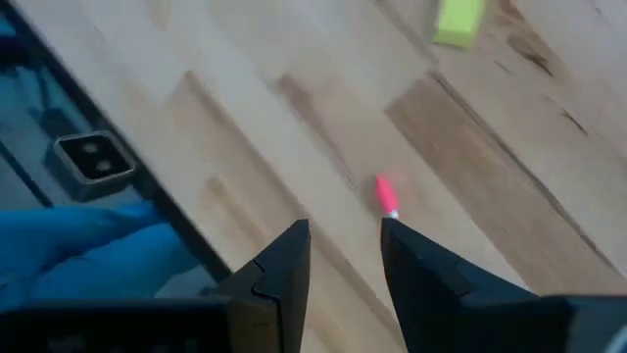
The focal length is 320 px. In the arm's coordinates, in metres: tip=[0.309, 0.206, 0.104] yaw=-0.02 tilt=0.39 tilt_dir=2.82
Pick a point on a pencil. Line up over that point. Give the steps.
Pencil: at (387, 197)
Spot straight below the gripper: (398, 169)
Error right in the picture ≈ -0.006 m
Error up in the picture ≈ -0.019 m
Picture right, in the arm's axes = (cos(yaw), sin(yaw)) = (cos(-0.02), sin(-0.02)) = (1.000, -0.020)
Picture up, in the arm's axes = (-sin(yaw), cos(yaw)) = (0.020, 1.000)
Move = error right × picture right + error up × picture up = -0.006 × (1.000, -0.020) + (-0.019) × (0.020, 1.000) = (-0.006, -0.019) m
New position = tip + move = (0.309, 0.206) + (-0.006, -0.019) = (0.303, 0.187) m
Distance to move = √((-0.006)² + (-0.019)²) = 0.01992 m
Lined up before moving (within 0.02 m)? 0.01992 < 0.02, so yes
